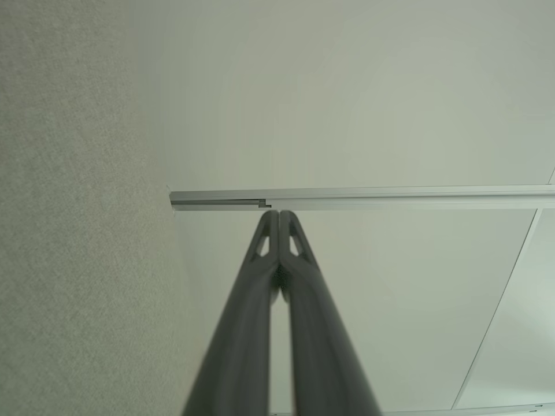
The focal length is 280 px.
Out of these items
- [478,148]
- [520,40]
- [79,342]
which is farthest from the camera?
[478,148]

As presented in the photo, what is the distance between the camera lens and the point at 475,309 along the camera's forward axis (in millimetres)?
818

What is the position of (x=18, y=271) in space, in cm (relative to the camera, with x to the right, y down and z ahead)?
(-15.6, 3.9, 17.1)

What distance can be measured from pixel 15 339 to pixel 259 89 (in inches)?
20.60

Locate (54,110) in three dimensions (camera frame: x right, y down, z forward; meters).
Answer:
(-0.158, -0.070, 0.198)

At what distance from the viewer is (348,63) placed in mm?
535

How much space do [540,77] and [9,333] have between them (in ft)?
2.774

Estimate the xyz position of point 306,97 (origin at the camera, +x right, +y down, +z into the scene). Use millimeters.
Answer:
(61, -226, 570)

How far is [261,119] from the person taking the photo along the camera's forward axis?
594mm

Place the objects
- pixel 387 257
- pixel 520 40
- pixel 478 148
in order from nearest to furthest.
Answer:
pixel 520 40 < pixel 478 148 < pixel 387 257

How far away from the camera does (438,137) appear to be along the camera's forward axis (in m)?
0.590

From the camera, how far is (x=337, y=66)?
0.540 metres

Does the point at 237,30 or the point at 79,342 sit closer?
the point at 79,342

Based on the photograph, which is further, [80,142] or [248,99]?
[248,99]

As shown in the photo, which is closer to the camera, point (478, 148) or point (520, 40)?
point (520, 40)

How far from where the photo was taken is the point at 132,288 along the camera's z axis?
0.296 m

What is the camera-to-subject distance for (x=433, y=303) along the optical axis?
0.806 meters

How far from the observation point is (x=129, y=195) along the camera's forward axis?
29.7cm

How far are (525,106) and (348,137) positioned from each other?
0.370m

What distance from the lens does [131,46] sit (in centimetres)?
31.3

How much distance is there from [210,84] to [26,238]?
1.551 ft

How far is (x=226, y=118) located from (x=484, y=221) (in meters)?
0.681

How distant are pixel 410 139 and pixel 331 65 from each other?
23.1 centimetres
